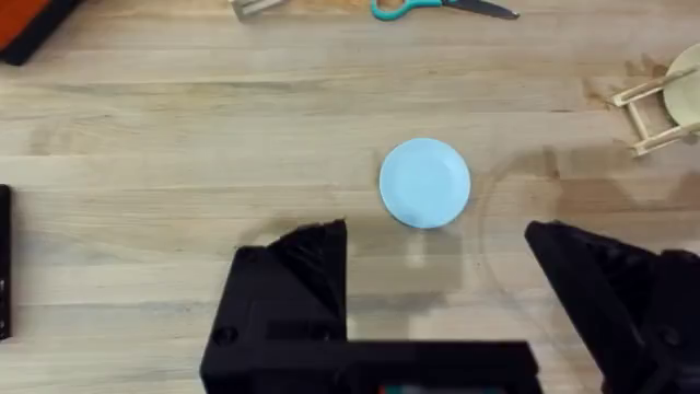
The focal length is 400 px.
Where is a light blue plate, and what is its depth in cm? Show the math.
Location: (423, 175)
Endpoints: (424, 138), (424, 228)
Size in the image = 228 - 138 = 90 px
Physical size ≈ 11.4 cm
Distance = focal length · physical size / size in the image = 400 · 11.4 / 90 = 50.7 cm
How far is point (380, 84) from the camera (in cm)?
52.2
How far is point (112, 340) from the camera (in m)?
0.478
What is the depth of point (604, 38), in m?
0.536
